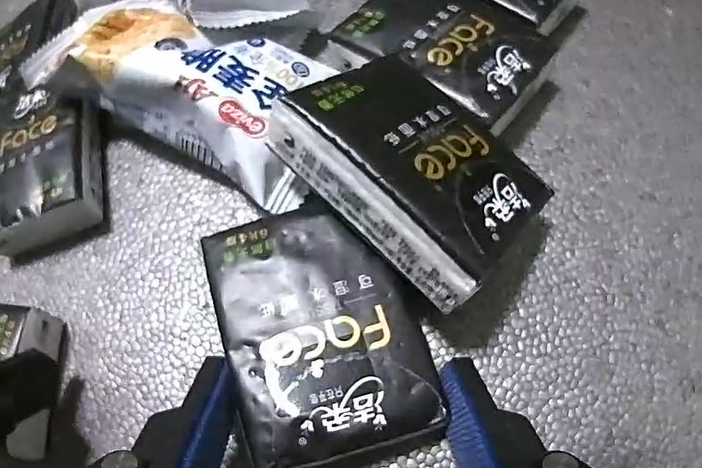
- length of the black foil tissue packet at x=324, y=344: 2.5 in
